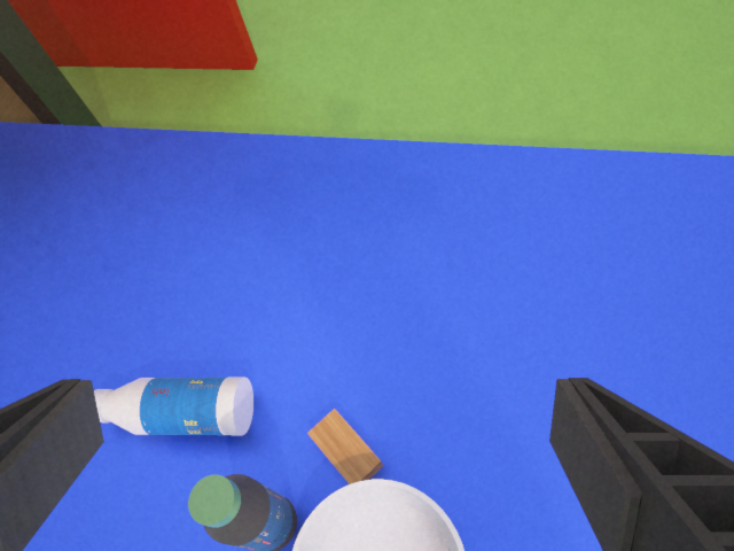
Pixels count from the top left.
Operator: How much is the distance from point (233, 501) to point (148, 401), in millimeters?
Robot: approximately 170 mm
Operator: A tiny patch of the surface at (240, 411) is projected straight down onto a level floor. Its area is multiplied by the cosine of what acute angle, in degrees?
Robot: approximately 90°
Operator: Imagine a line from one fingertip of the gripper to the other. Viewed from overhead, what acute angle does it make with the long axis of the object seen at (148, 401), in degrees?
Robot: approximately 2°
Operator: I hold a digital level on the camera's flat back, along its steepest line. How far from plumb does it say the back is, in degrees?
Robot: approximately 59°
